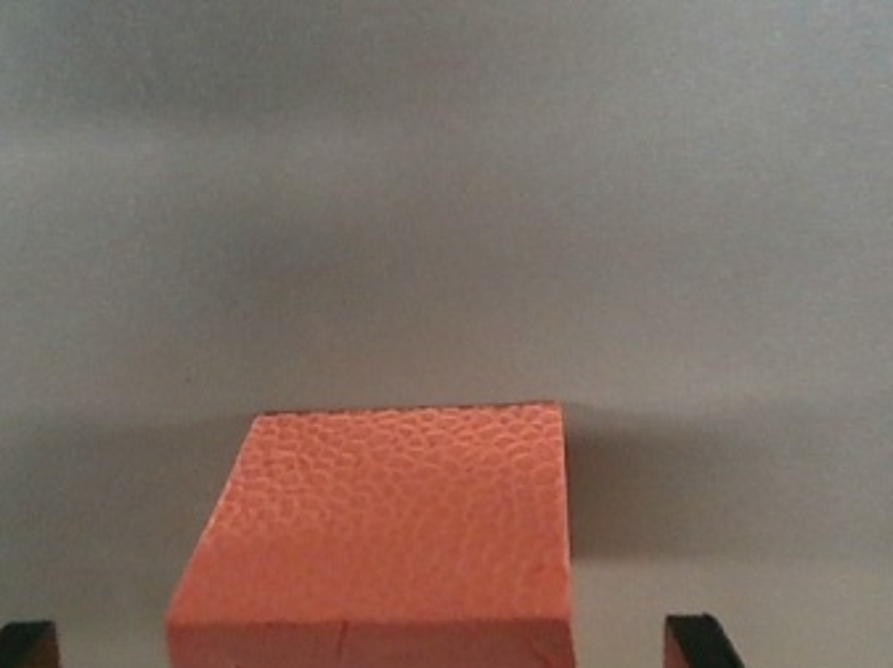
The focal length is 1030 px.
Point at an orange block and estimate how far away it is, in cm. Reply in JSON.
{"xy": [382, 642], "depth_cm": 14.4}
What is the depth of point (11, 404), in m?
0.204
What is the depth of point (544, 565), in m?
0.152
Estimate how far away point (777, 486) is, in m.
0.194
